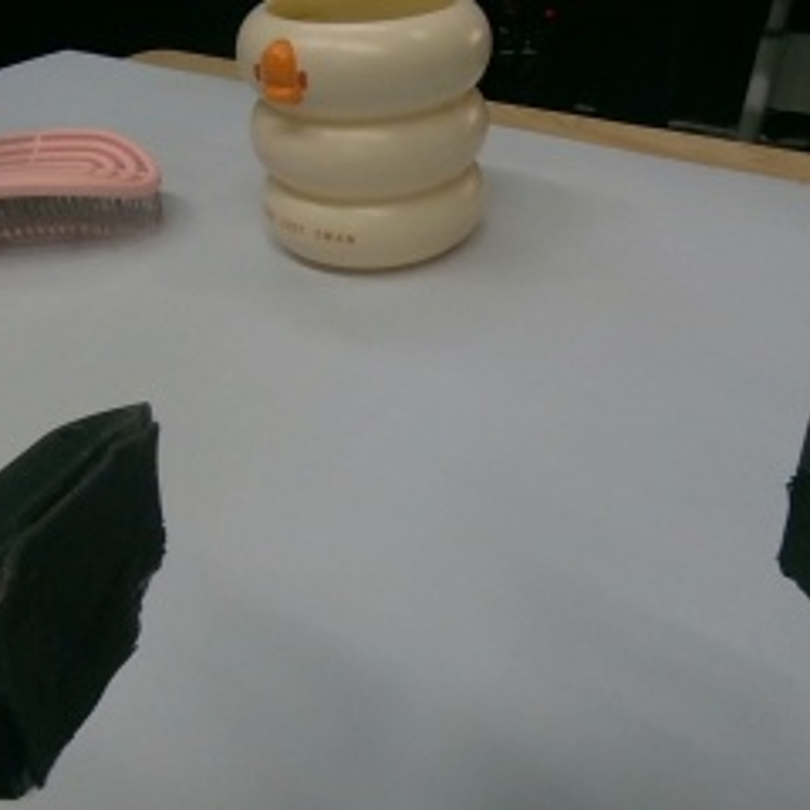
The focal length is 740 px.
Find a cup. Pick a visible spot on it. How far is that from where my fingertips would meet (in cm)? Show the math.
Where the fingertips would meet: pixel (455, 446), depth ≈ 11.2 cm
Cup: pixel (366, 129), depth ≈ 27.8 cm
Forward = object depth - fingertip depth = 27.8 - 11.2 = 16.6 cm
Right of the fingertips ≈ -2.1 cm
Down from the fingertips ≈ -11.1 cm
Straight-line distance = √(forward² + right² + down²) = √(16.6² + (-2.1)² + (-11.1)²) = 20.1 cm
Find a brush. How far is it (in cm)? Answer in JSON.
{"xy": [18, 190], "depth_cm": 32.9}
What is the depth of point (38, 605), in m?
0.07
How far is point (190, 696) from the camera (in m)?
0.17
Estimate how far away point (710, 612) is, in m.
0.18
